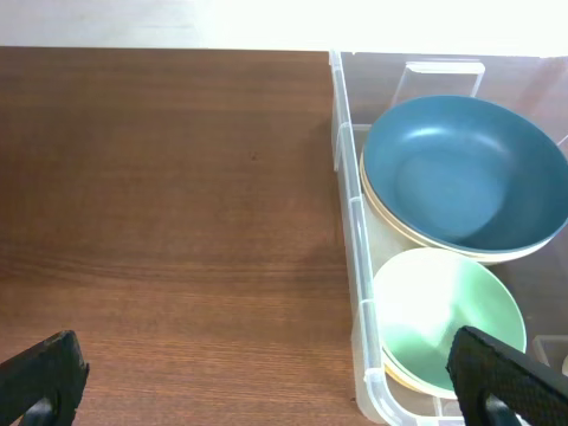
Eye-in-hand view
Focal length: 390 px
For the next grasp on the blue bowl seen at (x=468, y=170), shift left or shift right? right
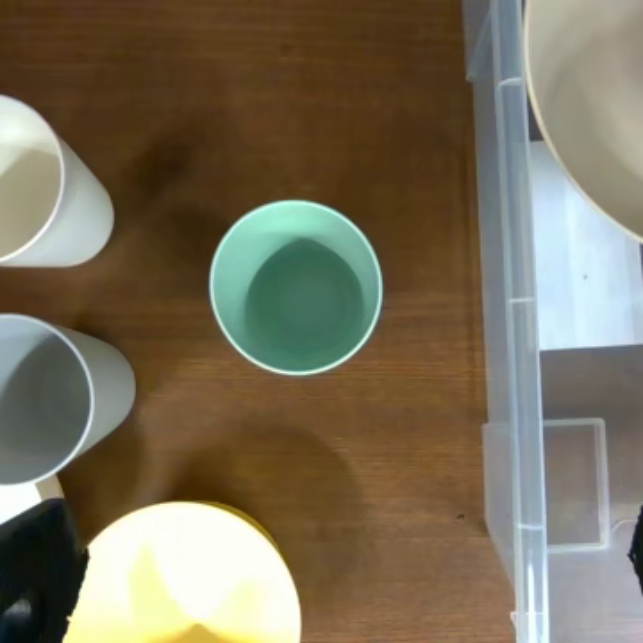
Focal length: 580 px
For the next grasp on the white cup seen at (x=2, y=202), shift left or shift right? left
